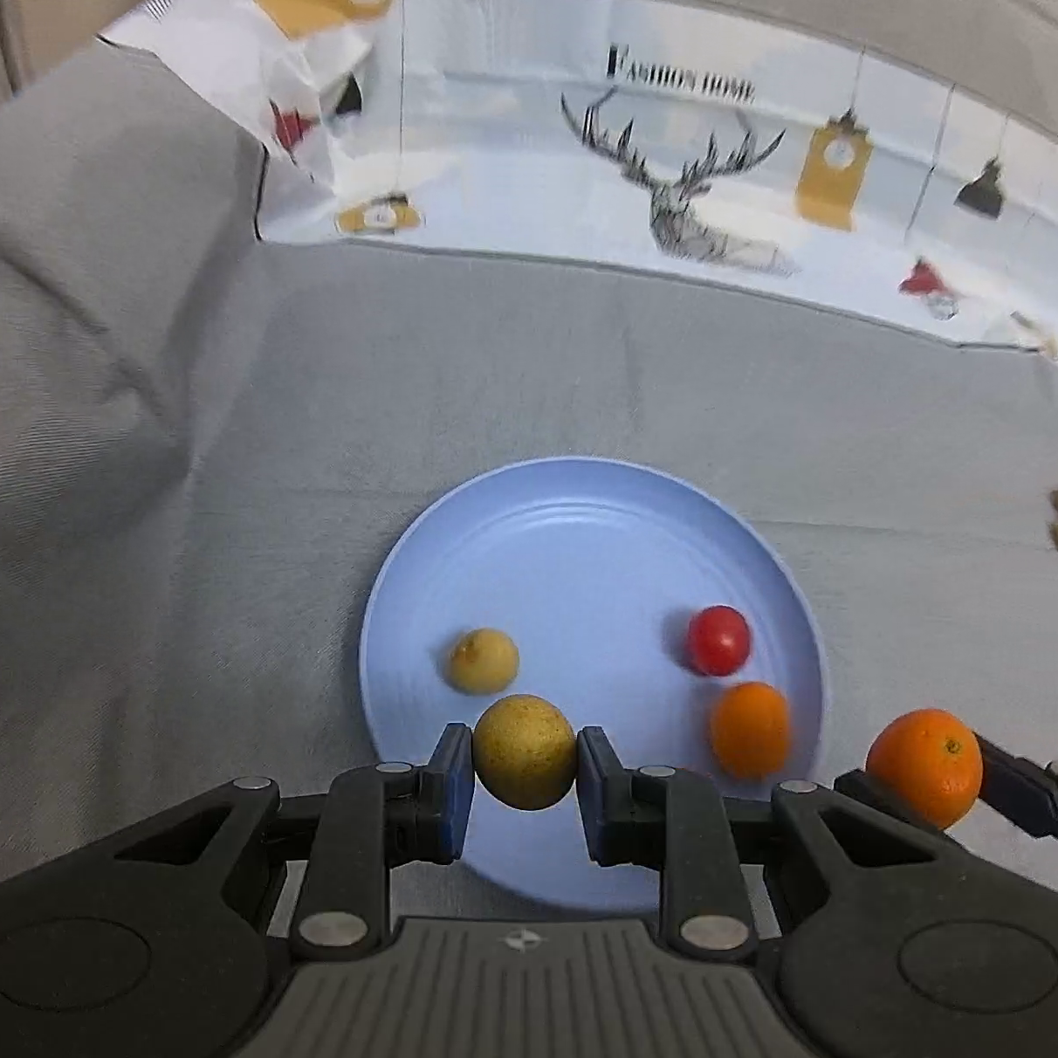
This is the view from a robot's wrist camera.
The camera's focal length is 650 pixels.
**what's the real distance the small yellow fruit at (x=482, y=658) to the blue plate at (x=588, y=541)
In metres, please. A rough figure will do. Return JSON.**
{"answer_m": 0.08}

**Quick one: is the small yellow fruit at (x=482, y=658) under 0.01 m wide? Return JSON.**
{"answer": false}

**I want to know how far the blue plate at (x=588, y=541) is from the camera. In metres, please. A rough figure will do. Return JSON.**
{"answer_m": 0.29}

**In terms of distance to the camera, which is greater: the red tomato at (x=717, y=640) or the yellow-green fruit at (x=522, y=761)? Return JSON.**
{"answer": "red tomato"}

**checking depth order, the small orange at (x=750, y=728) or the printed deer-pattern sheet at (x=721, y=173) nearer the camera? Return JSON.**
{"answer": "small orange"}

